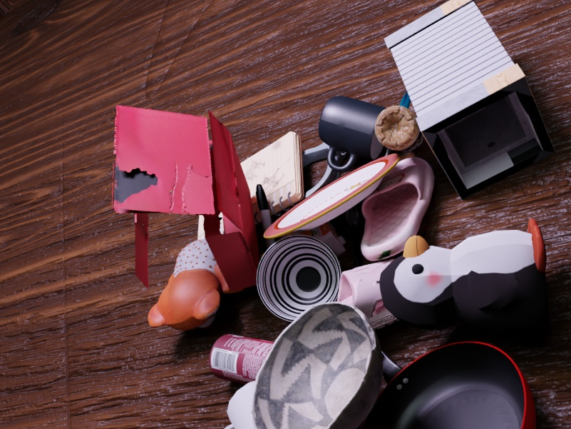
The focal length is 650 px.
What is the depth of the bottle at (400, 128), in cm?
96.0
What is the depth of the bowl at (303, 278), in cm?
92.6
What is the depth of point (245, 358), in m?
0.863
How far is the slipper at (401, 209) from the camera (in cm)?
92.6
